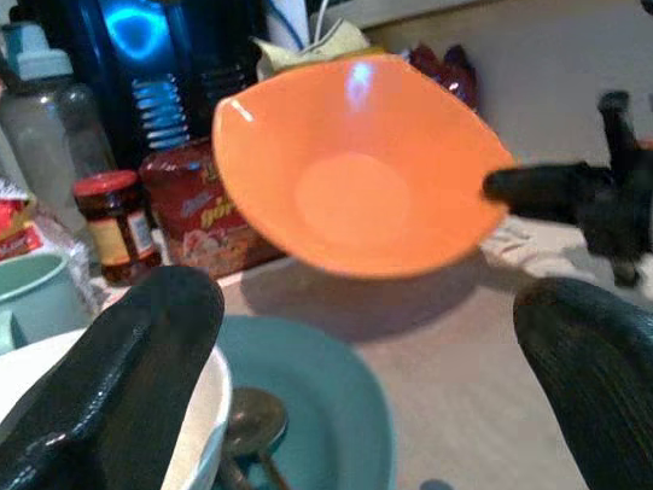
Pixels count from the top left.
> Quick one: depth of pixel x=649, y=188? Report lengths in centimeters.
22 cm
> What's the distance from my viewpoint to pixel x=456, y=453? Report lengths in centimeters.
22 cm
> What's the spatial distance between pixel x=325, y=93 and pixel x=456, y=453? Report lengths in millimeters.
266 mm
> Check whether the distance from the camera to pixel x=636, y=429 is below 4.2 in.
Yes
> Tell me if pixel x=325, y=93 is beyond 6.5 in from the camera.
Yes
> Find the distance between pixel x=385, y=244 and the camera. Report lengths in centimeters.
33 cm
